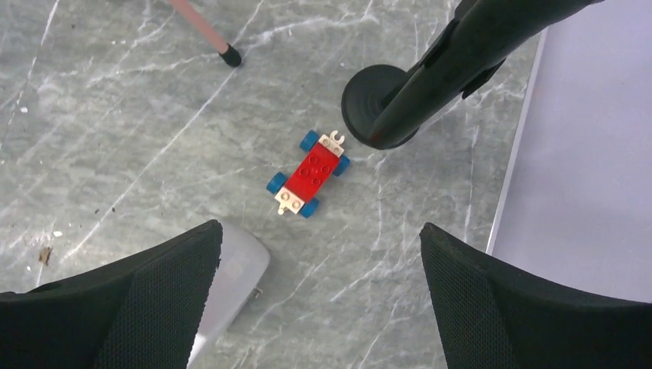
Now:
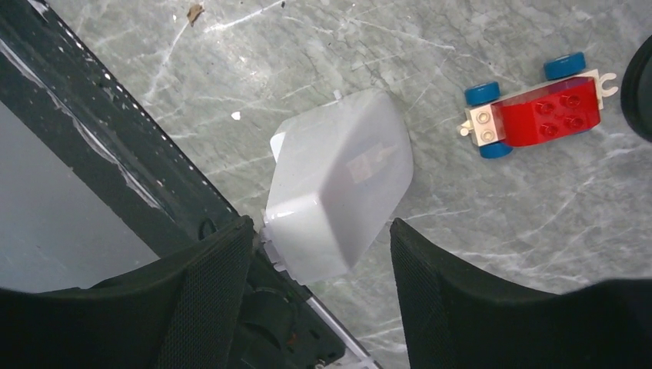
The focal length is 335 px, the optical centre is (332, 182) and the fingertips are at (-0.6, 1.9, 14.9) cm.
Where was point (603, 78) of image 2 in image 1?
[332, 135]
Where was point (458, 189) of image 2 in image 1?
[311, 247]
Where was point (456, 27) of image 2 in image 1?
[236, 157]
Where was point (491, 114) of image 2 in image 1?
[288, 191]
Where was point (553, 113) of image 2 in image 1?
[310, 173]
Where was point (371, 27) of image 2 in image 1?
[184, 187]
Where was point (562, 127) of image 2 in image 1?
[318, 176]
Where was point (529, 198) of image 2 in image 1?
[357, 222]
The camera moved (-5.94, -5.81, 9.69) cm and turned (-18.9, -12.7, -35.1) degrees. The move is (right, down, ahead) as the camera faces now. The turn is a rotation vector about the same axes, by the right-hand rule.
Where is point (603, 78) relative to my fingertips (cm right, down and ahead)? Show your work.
Same point in image 1: (332, 135)
Lens distortion: small
Without the rotation = (332, 135) rotated by (18.9, 12.7, 35.1) degrees = (475, 50)
Shift in x = 475 - 603 = -128 px
Pixels from centre = 475 - 332 = 143 px
Depth = (focal length * move right - pixels from centre * move ahead) / shift = (335 * (-5.94) - 143 * 9.69) / (-128) = (-1989.9 - 1385.67) / (-128) = -3375.57 / (-128) = 26.4 cm
Right of the camera ≈ 21.7 cm
Down from the camera ≈ -8.3 cm
Offset = (right, down, depth) - fingertips = (21.7, -8.3, 26.4) - (-0.6, 1.9, 14.9) = (22.3, -10.2, 11.5) cm
If I closed now, would that point be between the fingertips? no
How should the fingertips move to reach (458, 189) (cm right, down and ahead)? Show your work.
Same point in image 1: (311, 247)
Lens distortion: small
Without the rotation = (311, 247) rotated by (18.9, 12.7, 35.1) degrees = (381, 140)
Shift in x = 381 - 458 = -77 px
Pixels from centre = 381 - 332 = 49 px
Depth = (focal length * move right - pixels from centre * move ahead) / shift = (335 * (-5.94) - 49 * 9.69) / (-77) = (-1989.9 - 474.81) / (-77) = -2464.71 / (-77) = 32.0 cm
Right of the camera = (x - centre x) * depth / focal length = (458 - 332) * 32.0 / 335 = 12.0 cm
Down from the camera = (y - centre y) * depth / focal length = (189 - 182) * 32.0 / 335 = 0.7 cm
Offset = (right, down, depth) - fingertips = (12.0, 0.7, 32.0) - (-0.6, 1.9, 14.9) = (12.6, -1.2, 17.1) cm
If I closed now, would that point be between the fingertips? no
